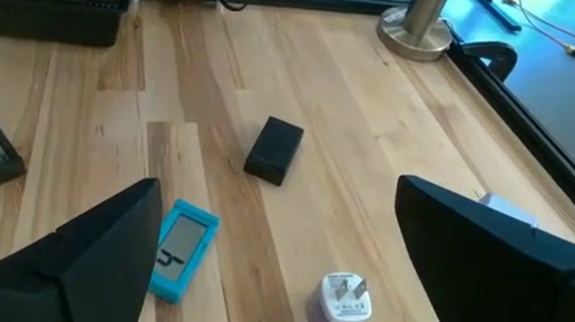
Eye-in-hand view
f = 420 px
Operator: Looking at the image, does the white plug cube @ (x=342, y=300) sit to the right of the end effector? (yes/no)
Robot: yes
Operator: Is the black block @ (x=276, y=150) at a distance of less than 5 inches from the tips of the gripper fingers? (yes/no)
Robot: no
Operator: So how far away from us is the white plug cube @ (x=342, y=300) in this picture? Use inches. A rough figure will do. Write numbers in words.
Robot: ten inches
